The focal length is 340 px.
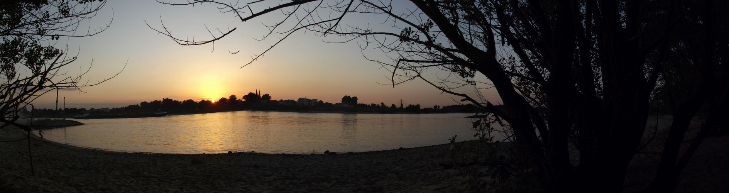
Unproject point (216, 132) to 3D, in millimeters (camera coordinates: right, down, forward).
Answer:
(-13993, 3453, 32656)

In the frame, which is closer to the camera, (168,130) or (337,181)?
(337,181)

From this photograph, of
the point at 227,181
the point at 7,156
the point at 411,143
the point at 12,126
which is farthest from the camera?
the point at 12,126

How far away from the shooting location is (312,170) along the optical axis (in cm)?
1005

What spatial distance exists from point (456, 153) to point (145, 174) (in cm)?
871

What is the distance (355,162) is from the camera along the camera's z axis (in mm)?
11695

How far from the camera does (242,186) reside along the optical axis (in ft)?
25.9

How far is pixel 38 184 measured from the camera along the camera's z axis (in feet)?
21.2

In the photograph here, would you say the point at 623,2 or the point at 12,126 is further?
the point at 12,126

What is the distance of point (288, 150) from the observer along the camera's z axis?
725 inches

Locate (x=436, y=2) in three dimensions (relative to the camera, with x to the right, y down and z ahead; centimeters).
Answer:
(72, -93, 344)

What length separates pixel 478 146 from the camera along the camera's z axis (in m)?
3.55

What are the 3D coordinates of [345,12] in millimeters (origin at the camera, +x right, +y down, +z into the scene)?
(-182, -790, 3248)

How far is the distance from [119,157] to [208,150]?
645 centimetres

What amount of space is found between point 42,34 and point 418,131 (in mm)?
29767

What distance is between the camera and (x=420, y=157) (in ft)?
39.2

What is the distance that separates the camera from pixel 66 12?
551 centimetres

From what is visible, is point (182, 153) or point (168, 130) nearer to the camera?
point (182, 153)

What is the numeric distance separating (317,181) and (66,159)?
8.60 m

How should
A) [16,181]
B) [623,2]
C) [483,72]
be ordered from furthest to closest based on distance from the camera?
[16,181]
[623,2]
[483,72]

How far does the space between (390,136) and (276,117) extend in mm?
41926

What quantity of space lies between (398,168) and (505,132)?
21.9 feet

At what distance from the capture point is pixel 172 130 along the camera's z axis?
3531 centimetres
